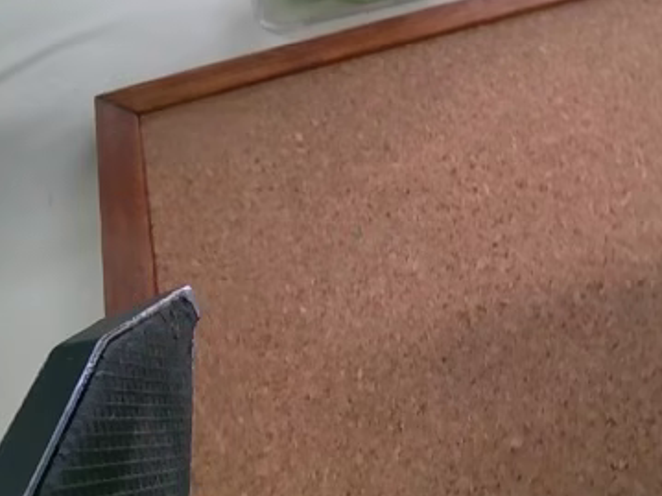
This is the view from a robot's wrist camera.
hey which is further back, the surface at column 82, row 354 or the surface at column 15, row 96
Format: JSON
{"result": "surface at column 15, row 96"}

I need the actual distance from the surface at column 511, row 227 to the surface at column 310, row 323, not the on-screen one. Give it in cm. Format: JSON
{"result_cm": 7.5}

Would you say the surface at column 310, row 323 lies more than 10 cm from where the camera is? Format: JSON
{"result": true}

